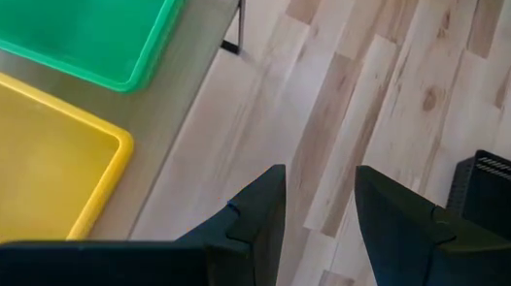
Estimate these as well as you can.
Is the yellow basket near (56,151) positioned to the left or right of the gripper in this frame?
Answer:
Left
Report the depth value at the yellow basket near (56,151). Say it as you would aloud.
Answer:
Twenty-three centimetres
